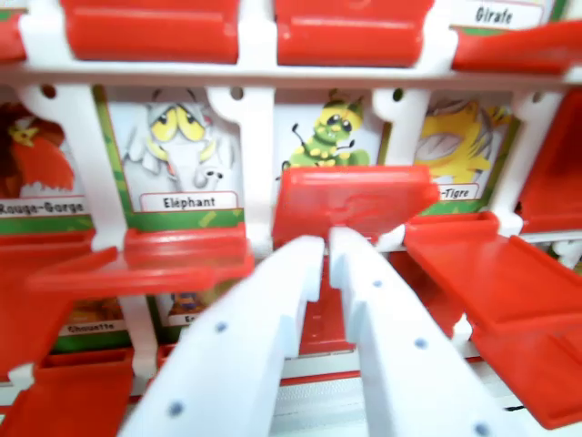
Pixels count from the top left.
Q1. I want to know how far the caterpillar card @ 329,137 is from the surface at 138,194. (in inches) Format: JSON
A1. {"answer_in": 1.8}

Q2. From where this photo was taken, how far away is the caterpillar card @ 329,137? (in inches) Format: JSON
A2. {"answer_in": 2.8}

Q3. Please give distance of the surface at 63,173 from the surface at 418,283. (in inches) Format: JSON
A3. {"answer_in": 3.6}

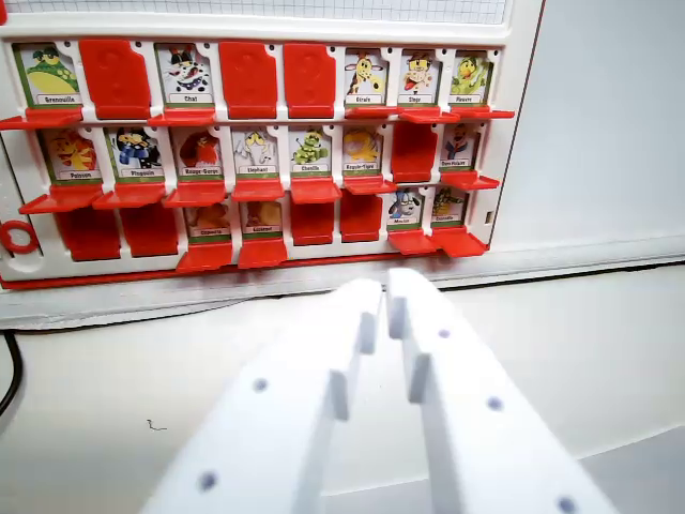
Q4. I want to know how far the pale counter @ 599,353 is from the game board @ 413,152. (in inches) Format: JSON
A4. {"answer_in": 8.4}

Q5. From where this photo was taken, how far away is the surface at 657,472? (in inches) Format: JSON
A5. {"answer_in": 9.7}

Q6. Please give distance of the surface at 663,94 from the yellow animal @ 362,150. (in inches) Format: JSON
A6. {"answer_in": 8.7}

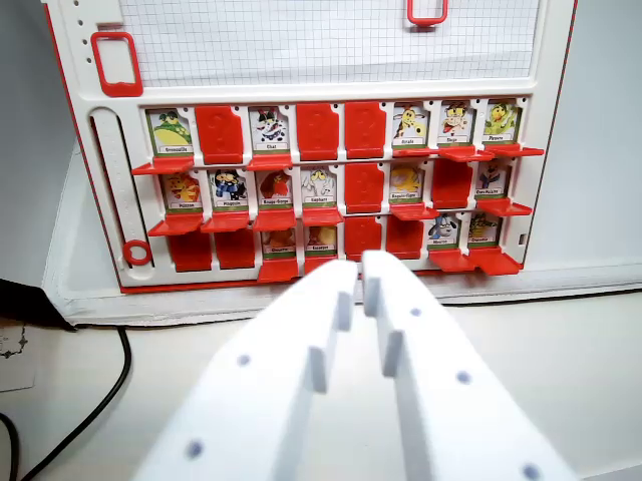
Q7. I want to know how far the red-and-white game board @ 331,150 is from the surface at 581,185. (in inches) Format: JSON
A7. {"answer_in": 7.8}

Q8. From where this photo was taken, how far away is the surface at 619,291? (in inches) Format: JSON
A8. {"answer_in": 11.9}

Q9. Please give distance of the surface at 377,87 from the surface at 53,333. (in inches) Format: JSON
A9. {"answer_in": 12.1}

